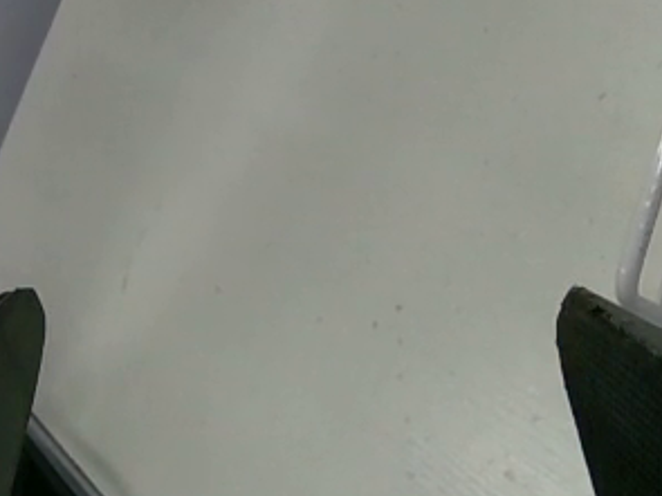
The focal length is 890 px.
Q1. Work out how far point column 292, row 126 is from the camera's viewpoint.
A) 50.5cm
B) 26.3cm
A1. A

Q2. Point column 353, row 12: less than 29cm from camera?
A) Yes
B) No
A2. B

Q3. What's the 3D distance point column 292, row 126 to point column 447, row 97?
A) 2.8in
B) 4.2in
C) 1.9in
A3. B

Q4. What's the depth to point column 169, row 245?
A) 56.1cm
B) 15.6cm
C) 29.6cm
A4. A

